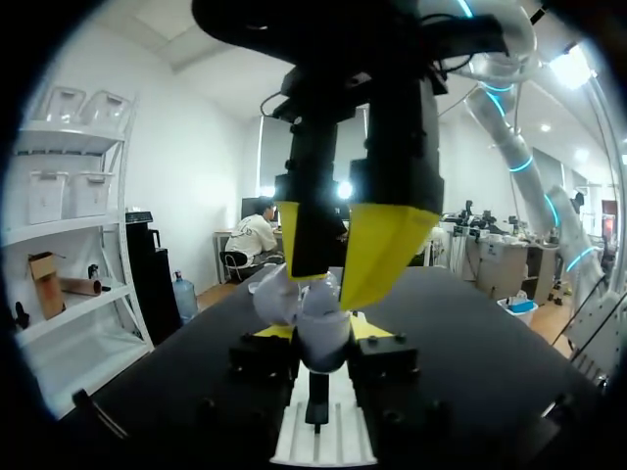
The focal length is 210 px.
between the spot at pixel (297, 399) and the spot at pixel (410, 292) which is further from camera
The spot at pixel (410, 292).
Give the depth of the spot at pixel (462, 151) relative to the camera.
Roughly 235 cm.
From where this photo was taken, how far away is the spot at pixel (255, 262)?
Roughly 179 cm.
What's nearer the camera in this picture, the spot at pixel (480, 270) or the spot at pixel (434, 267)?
The spot at pixel (434, 267).
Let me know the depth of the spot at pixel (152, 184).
Roughly 139 cm.
